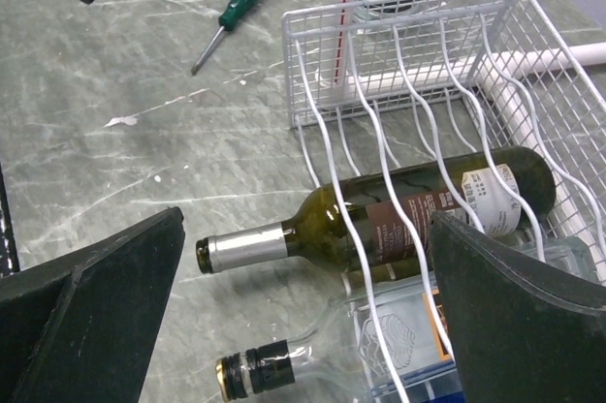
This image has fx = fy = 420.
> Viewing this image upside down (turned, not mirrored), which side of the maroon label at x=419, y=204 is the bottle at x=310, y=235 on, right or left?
right
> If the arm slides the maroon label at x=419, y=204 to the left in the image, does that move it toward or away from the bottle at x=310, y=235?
toward
